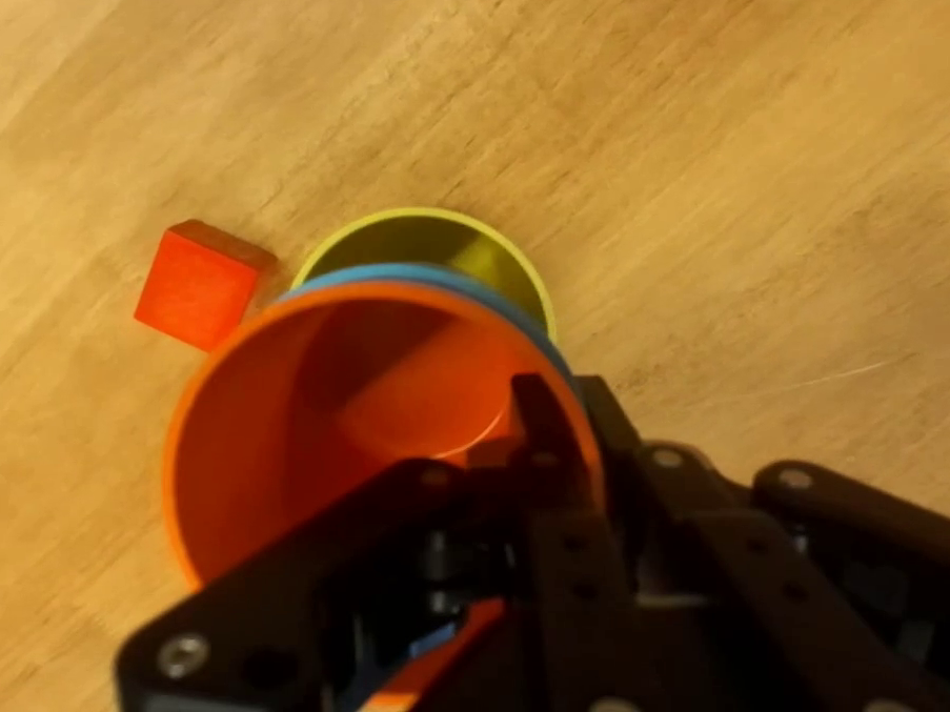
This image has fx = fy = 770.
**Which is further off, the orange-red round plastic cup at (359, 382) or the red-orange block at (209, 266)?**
The red-orange block.

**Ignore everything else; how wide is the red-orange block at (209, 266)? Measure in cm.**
3.7 cm.

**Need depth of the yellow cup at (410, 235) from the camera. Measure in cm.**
27.6 cm.

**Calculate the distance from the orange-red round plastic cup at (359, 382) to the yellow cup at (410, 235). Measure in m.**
0.073 m.

